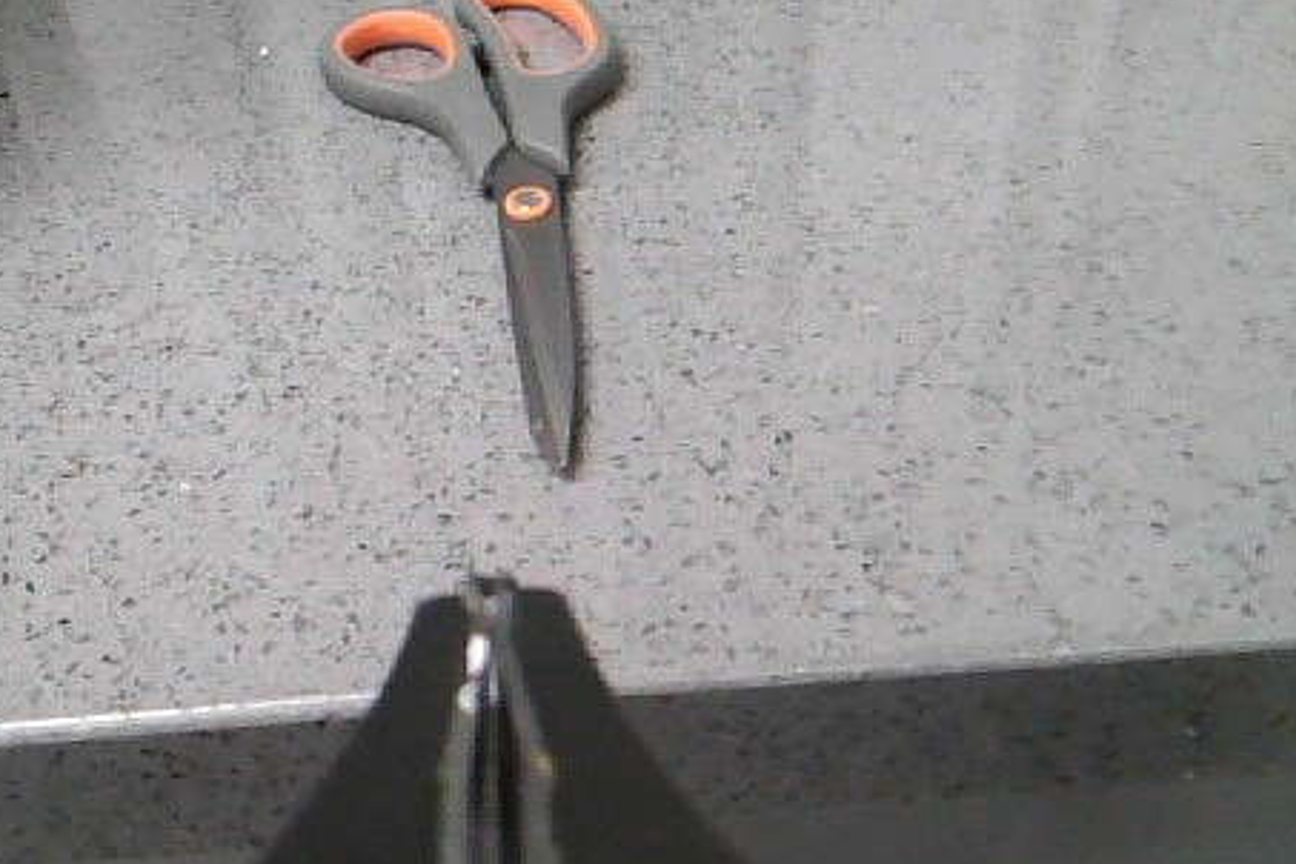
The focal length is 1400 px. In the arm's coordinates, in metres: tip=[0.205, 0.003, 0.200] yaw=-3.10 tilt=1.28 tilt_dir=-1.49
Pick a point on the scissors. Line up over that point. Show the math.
Scissors: pixel (524, 175)
Spot straight below the gripper: below the image
Gap right in the image ≈ 0.000 m
Gap up in the image ≈ 0.214 m
Image right, in the arm's axes = (cos(yaw), sin(yaw)) = (cos(-3.10), sin(-3.10)) = (-0.999, -0.042)
Image up, in the arm's axes = (-sin(yaw), cos(yaw)) = (0.042, -0.999)
Move = gap right × image right + gap up × image up = 0.000 × (-0.999, -0.042) + 0.214 × (0.042, -0.999) = (0.009, -0.214) m
Target = tip + move = (0.205, 0.003) + (0.009, -0.214) = (0.214, -0.211) m
Length of the move = √(0.009² + (-0.214)²) = 0.214 m
Lined up to begin with (within 0.02 m)? 0.214 ≥ 0.02, so no
